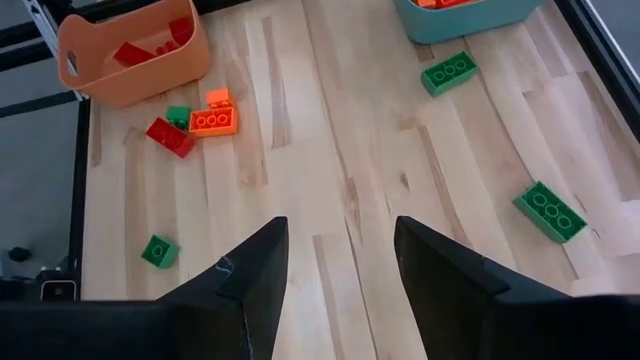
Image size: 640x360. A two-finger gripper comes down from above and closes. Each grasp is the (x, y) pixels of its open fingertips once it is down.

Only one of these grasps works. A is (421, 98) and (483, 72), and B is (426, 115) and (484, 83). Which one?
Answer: A

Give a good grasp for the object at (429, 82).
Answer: [[423, 99], [482, 70]]

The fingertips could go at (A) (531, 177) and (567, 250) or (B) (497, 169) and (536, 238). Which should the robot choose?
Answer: A

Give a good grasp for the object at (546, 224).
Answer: [[515, 183], [575, 246]]

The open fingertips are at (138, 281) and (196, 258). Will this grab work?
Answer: No

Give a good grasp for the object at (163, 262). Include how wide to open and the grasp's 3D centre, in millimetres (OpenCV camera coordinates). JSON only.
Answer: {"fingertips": [[141, 241], [188, 262]], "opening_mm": 76, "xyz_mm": [-200, 97, 421]}

